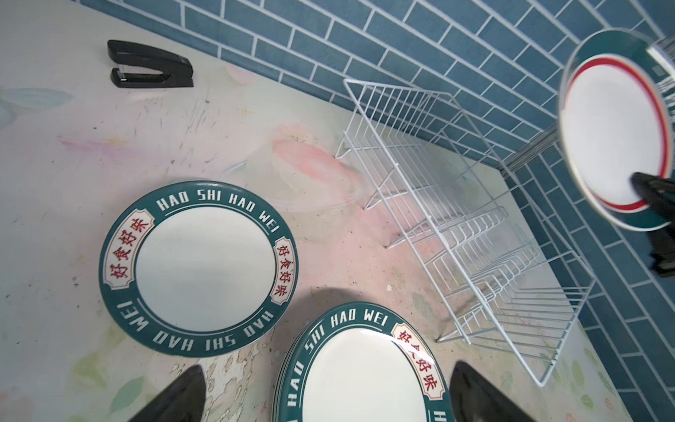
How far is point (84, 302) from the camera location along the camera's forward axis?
0.21 metres

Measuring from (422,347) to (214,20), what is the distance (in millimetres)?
600

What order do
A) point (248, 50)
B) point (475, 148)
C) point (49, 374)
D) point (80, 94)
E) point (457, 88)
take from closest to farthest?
point (49, 374), point (80, 94), point (248, 50), point (457, 88), point (475, 148)

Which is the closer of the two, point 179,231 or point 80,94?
point 179,231

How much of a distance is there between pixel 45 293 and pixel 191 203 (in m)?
0.14

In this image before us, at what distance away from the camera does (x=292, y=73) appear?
0.55 meters

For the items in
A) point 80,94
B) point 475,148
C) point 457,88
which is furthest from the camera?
point 475,148

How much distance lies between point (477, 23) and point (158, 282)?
2.193ft

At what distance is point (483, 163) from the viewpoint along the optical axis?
852 millimetres

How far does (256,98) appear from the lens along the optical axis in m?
0.47

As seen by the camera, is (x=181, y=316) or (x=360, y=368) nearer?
(x=181, y=316)

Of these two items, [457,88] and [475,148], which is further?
[475,148]

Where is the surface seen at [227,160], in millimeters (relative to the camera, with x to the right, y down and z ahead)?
(-165, -69, 369)

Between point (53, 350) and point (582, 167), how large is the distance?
1.720ft

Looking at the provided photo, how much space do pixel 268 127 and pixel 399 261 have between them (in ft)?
1.03

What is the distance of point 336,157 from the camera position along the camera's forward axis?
0.48m

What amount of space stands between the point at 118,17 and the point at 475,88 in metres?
0.74

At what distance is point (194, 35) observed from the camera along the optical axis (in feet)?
1.56

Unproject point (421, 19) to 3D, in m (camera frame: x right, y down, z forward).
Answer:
(0.157, -0.336, 0.507)

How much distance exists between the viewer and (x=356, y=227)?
41.6cm

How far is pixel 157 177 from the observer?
30.6 centimetres

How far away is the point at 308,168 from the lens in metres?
0.44

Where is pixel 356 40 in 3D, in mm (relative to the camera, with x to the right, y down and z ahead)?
(35, -313, 520)
